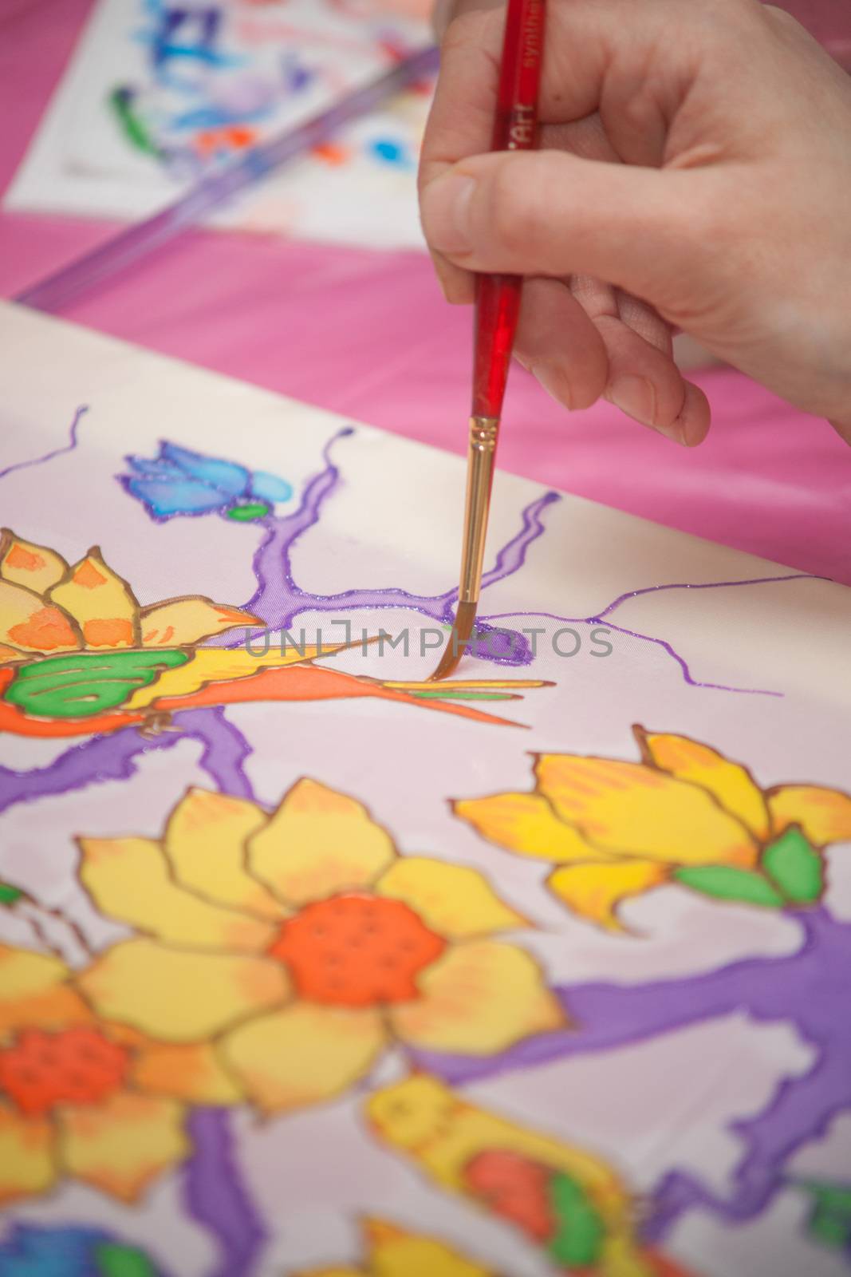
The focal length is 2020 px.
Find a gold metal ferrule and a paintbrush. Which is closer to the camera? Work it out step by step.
Gold metal ferrule: pixel (478, 504), depth ≈ 35.3 cm
Paintbrush: pixel (221, 189), depth ≈ 51.0 cm
Compare the depths: 35.3 < 51.0
Answer: gold metal ferrule
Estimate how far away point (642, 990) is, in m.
0.300
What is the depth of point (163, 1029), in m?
0.293
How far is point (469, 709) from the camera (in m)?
0.350
